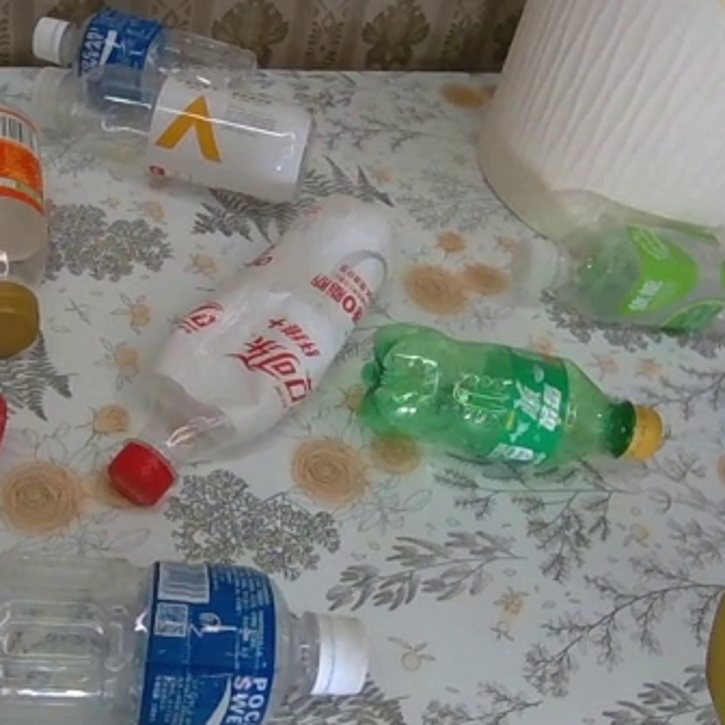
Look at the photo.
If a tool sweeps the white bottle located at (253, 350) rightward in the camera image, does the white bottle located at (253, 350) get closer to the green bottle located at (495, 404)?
Yes.

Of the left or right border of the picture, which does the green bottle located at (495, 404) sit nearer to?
Right.

